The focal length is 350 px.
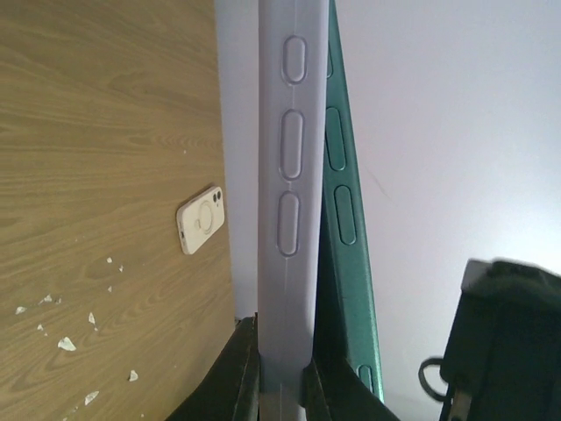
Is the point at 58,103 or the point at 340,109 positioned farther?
the point at 58,103

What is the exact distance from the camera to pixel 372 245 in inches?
28.21

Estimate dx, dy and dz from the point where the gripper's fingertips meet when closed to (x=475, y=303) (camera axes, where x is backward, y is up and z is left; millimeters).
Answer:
(-94, -16, -108)

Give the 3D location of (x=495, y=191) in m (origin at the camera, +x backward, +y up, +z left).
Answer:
(-0.644, 0.043, -0.409)

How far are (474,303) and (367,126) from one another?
54.2 cm

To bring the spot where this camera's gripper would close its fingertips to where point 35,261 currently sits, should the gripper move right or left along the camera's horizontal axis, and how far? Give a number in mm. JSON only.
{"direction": "left", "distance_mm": 207}

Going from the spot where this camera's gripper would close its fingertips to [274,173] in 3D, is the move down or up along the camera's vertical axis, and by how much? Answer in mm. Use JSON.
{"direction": "up", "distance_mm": 41}

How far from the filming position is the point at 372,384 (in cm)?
7.4

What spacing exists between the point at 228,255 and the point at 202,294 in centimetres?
13.3

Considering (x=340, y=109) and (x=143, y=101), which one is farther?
(x=143, y=101)

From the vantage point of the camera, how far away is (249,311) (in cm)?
80.7

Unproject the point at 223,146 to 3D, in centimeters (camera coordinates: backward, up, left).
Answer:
(-68.7, 13.4, 11.2)

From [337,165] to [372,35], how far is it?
27.07 inches

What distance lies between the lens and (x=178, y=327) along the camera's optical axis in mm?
515

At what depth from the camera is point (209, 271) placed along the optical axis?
0.623 metres

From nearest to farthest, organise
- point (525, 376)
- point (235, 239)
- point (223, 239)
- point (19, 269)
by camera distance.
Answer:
1. point (525, 376)
2. point (19, 269)
3. point (223, 239)
4. point (235, 239)

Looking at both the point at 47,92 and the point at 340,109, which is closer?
the point at 340,109

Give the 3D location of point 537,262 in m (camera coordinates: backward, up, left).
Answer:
(-0.647, -0.092, -0.492)

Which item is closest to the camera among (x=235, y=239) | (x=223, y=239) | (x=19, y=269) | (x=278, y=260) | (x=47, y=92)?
(x=278, y=260)

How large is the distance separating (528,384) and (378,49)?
631 millimetres

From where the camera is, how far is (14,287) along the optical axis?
0.886ft

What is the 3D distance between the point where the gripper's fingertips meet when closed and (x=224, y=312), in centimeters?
62.8

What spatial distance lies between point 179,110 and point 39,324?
0.345m

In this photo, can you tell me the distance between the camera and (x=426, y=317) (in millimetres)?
714

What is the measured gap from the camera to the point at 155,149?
0.461 metres

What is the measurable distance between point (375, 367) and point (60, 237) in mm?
327

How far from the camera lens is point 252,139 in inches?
28.67
